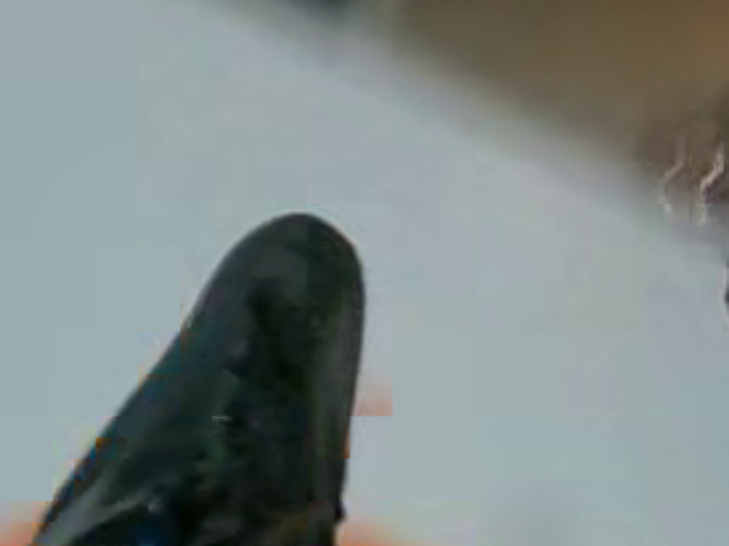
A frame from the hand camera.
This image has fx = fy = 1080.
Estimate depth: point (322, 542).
Close to 7.6 cm.
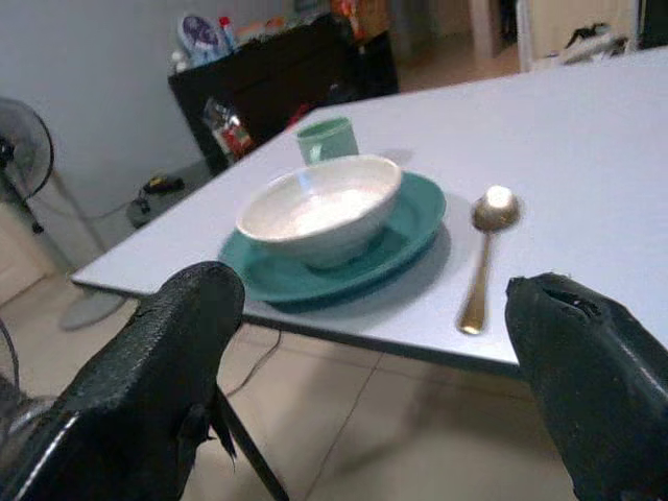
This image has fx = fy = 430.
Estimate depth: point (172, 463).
Close to 6.7 cm.
